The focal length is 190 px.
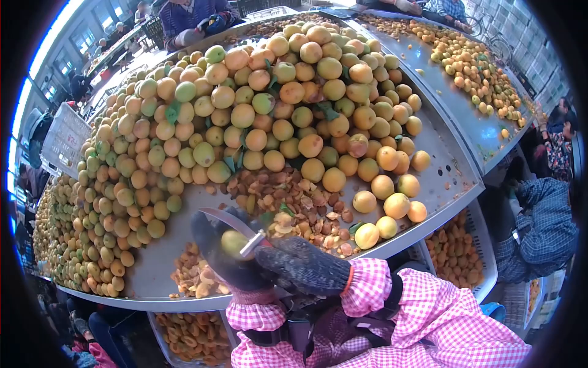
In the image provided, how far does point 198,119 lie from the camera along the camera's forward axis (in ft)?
1.37

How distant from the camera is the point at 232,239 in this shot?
0.686 ft

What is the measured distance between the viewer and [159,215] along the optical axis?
0.36 metres

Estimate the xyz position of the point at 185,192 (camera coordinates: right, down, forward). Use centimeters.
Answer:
(-28.4, 2.9, 41.7)

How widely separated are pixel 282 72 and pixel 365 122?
0.660 ft

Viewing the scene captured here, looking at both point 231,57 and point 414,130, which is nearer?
point 231,57

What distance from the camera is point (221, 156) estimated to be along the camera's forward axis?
409mm

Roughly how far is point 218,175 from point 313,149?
0.698ft

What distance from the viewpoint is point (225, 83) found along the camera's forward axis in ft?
1.20

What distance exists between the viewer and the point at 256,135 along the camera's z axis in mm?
366

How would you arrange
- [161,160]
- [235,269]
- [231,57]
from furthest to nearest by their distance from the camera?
[161,160] > [231,57] > [235,269]

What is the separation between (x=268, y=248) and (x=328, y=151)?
25.2cm

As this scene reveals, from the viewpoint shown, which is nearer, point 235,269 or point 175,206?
point 235,269

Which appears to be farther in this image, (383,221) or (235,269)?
(383,221)

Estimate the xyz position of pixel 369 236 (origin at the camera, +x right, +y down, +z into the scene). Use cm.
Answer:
(13.0, 10.0, 31.4)

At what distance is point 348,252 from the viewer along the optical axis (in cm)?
33.7

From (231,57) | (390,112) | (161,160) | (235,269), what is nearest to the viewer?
(235,269)

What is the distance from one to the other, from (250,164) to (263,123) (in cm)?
9.2

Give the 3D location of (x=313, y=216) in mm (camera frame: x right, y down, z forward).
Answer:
(31, 69, 360)

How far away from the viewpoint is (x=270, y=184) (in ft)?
1.29

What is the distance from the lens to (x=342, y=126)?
366 mm

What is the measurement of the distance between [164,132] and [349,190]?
1.401ft

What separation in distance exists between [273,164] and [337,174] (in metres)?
0.13
